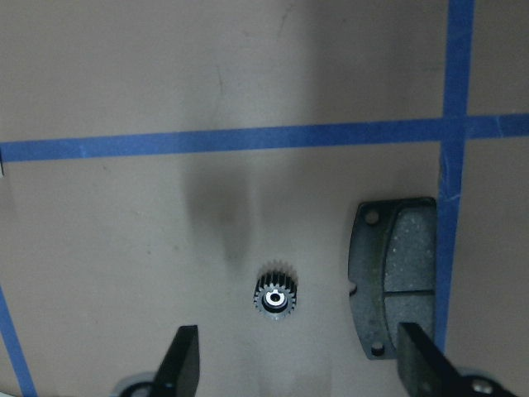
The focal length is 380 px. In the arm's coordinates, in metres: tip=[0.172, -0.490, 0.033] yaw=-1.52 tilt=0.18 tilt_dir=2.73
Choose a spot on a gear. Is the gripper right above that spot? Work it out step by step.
Gear: at (274, 295)
Going straight down, the gripper lands at: (297, 296)
Offset right in the picture ≈ -0.011 m
Offset up in the picture ≈ 0.000 m
Picture right, in the arm's axes = (cos(yaw), sin(yaw)) = (cos(-1.52), sin(-1.52)) = (0.051, -0.999)
Picture up, in the arm's axes = (-sin(yaw), cos(yaw)) = (0.999, 0.051)
Move = offset right * picture right + offset up * picture up = -0.011 * (0.051, -0.999) + 0.000 * (0.999, 0.051) = (-0.001, 0.011) m
Goal = tip + move = (0.172, -0.490) + (-0.001, 0.011) = (0.171, -0.479) m
Distance to move = sqrt((-0.001)^2 + 0.011^2) = 0.011 m
Lined up (within 0.02 m)? 0.011 < 0.02, so yes
